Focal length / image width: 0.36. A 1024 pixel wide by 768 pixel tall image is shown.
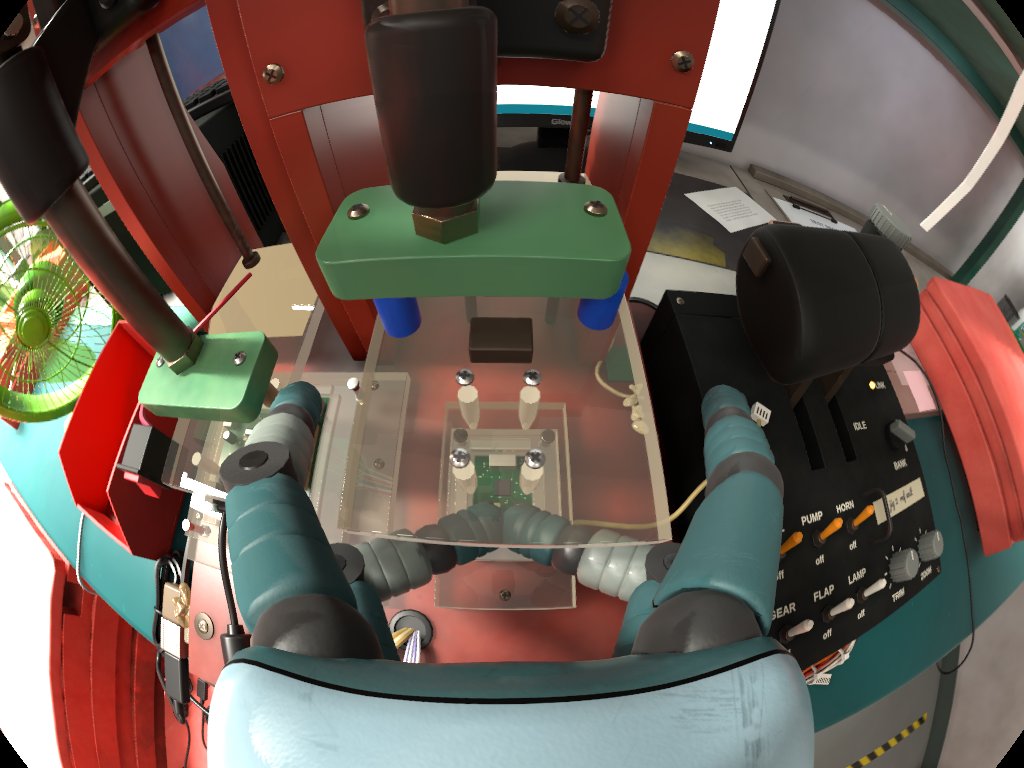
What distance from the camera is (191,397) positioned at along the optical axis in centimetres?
9.5

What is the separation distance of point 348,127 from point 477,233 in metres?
0.089

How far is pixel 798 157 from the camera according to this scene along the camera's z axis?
0.404m

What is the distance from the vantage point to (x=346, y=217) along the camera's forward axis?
3.02 inches

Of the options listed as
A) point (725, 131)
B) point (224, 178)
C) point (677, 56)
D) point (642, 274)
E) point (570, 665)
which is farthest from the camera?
point (725, 131)

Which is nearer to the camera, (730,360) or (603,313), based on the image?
(603,313)

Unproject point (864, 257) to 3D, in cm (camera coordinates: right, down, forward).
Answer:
(17.9, -6.4, 12.1)

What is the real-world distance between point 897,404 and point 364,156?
1.195 feet

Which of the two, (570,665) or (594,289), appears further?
(594,289)

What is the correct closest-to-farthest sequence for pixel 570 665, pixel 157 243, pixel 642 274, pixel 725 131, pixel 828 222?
pixel 570 665
pixel 157 243
pixel 642 274
pixel 725 131
pixel 828 222

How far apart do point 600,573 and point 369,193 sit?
0.119 m

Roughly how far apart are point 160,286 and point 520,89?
1.472ft

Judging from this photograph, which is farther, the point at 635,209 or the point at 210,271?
the point at 210,271

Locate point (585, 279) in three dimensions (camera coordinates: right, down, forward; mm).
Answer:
(15, -22, 75)

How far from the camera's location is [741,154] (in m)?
0.438

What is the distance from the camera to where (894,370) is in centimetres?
24.5

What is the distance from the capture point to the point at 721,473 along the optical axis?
71mm

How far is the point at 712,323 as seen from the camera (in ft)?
0.634

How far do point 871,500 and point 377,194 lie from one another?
0.274 meters

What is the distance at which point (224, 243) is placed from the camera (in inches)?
6.15

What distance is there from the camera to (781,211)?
1.299 ft

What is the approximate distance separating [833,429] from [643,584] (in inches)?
6.78

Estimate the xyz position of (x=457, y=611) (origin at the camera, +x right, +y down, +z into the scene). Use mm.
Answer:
(-22, 94, 133)
